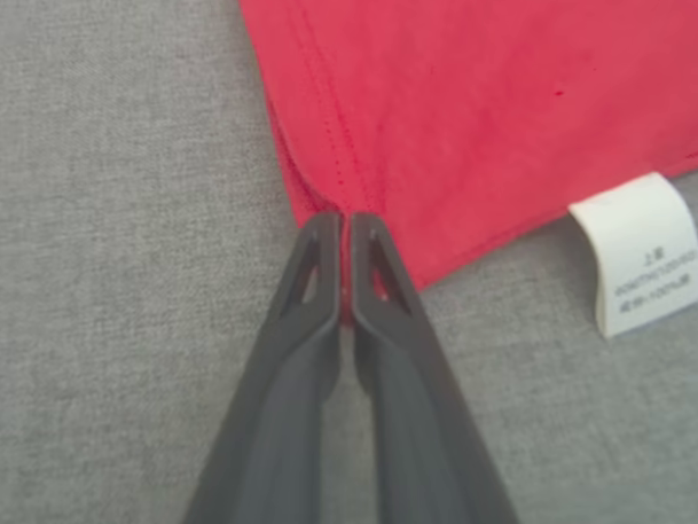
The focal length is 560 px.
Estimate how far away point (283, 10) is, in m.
0.151
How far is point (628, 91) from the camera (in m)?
0.143
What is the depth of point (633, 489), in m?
0.105
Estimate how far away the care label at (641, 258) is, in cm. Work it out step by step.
True span ≈ 2.9 cm
Edges: (620, 186), (659, 318)
Span in pixels = √((659 - 620)² + (318 - 186)²) = 138 px
Distance = focal length × true span / span in pixels = 560 × 2.9 / 138 = 11.8 cm
